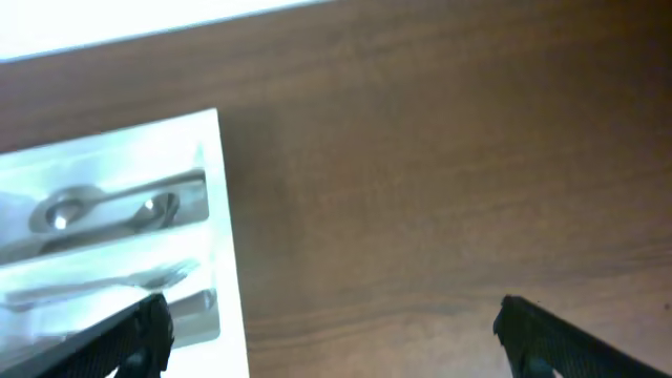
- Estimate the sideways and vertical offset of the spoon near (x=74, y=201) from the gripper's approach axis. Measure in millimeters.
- left: 281 mm and down: 93 mm
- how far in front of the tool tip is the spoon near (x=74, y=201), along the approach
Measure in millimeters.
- 251 mm
